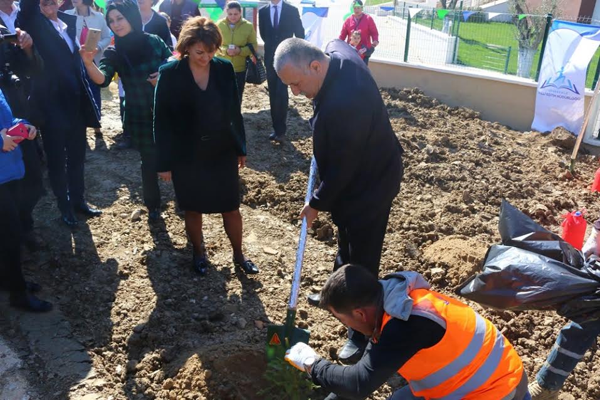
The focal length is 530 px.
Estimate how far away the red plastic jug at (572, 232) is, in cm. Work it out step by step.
Edge pixels: (580, 211), (573, 247)
Actual span: about 24.4 cm
Span in the image = sqrt((580 - 573)^2 + (247 - 211)^2) = 37 px
Distance from the camera = focal length * actual span / span in the image = 530 * 24.4 / 37 = 349.5 cm
